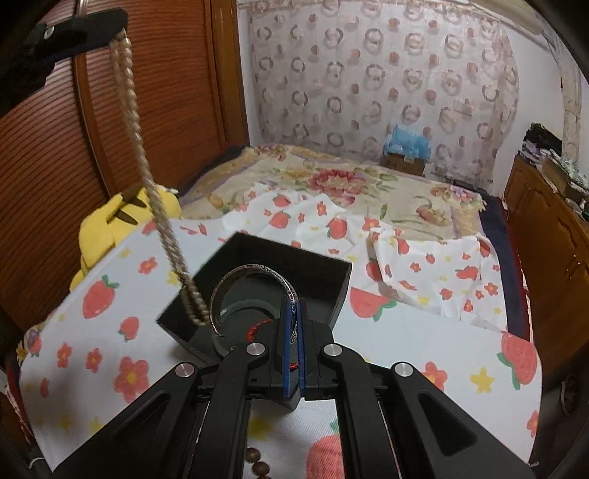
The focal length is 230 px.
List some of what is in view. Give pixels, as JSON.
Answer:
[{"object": "silver bangle", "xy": [254, 275]}]

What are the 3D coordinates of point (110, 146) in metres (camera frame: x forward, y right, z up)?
(0.578, -0.686, 0.383)

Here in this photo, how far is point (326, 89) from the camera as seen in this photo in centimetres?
153.4

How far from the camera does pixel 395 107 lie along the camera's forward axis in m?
1.413

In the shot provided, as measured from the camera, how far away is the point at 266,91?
174.1cm

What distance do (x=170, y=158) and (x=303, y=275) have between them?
3.196ft

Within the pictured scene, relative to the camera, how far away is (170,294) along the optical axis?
0.250 meters

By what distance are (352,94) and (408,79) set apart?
0.485 meters

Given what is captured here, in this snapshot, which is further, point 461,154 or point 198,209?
point 461,154

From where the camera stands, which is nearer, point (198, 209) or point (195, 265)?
point (195, 265)

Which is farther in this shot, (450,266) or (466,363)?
(450,266)

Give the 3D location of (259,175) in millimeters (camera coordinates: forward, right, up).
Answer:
(1038, -160, 348)

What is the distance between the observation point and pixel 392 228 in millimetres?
656

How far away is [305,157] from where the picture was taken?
3.997 ft

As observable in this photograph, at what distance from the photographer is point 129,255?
1.022 ft

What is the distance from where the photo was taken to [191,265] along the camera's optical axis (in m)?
0.287

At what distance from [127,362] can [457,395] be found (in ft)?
1.122

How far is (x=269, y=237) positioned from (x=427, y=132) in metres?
1.644
